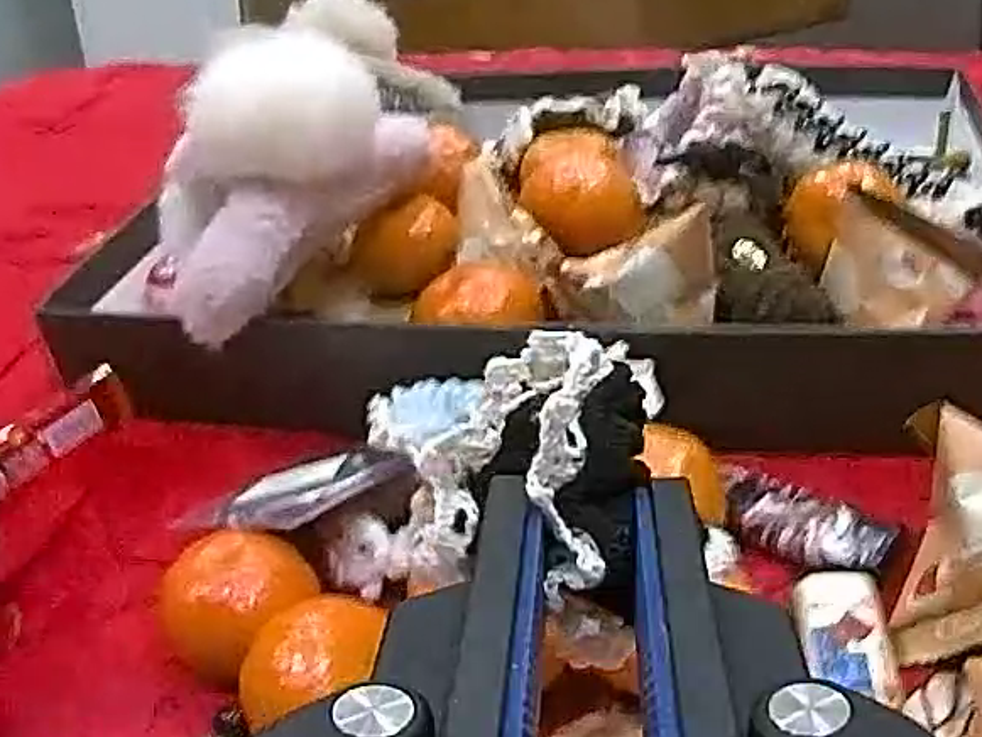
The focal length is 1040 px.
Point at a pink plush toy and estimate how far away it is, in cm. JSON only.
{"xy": [294, 151], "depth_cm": 27.8}
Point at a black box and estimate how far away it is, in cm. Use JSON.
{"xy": [744, 387], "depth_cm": 26.3}
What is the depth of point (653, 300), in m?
0.276
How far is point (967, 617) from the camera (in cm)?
20.0
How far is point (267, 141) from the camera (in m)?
0.275
